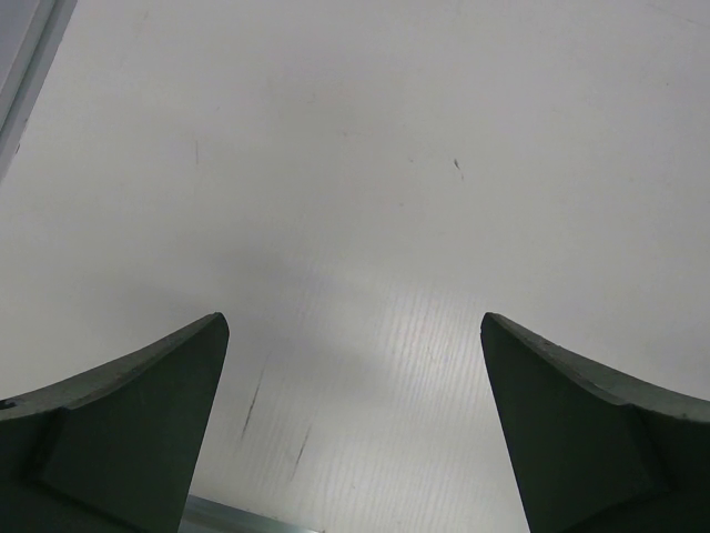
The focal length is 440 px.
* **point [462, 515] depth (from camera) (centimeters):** 29.5
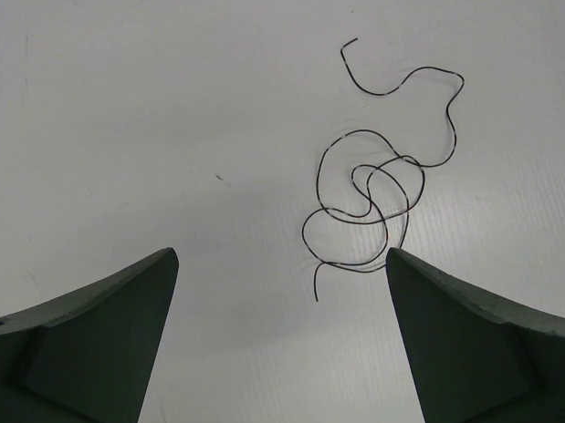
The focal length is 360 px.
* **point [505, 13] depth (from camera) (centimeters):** 30.0
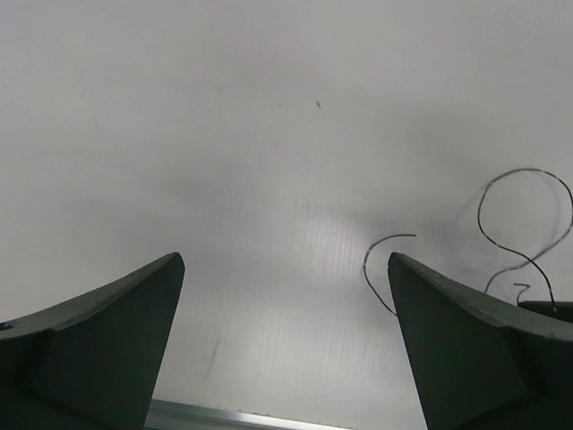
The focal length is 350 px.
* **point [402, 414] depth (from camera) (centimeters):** 30.8
